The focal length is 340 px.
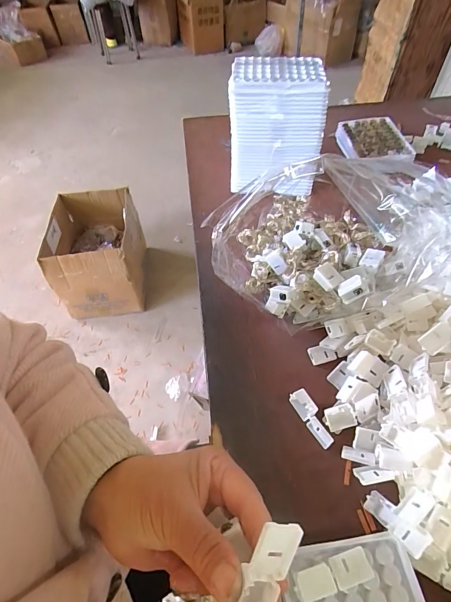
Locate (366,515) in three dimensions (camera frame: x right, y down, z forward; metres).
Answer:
(0.117, 0.177, 0.279)

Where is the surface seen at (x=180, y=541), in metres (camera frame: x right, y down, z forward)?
(-0.024, 0.129, 0.181)

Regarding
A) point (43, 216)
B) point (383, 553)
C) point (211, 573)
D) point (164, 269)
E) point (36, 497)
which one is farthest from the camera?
point (43, 216)

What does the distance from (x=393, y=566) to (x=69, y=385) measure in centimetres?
28.7

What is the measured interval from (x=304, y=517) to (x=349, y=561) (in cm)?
5.0

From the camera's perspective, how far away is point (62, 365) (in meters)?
0.31

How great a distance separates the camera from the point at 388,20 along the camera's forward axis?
1.22 m

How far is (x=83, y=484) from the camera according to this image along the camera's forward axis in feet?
0.72

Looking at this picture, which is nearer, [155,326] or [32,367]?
[32,367]

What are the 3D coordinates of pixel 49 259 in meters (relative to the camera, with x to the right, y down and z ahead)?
(-0.560, -0.132, 1.071)

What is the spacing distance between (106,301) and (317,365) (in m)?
1.01

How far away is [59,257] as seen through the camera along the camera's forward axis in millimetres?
1067

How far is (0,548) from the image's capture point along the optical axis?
0.594ft

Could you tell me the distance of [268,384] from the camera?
0.35 metres

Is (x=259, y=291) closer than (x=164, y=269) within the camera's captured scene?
Yes

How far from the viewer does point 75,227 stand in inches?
53.89

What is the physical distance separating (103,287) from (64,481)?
0.99 metres

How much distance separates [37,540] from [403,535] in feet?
0.82

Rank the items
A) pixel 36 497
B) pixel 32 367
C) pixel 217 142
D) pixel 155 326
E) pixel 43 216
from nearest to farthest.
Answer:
pixel 36 497
pixel 32 367
pixel 217 142
pixel 155 326
pixel 43 216

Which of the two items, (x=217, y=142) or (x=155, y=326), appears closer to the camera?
(x=217, y=142)

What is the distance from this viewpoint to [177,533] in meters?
0.18

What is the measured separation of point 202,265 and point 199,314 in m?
0.82

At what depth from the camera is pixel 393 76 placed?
1.17 metres
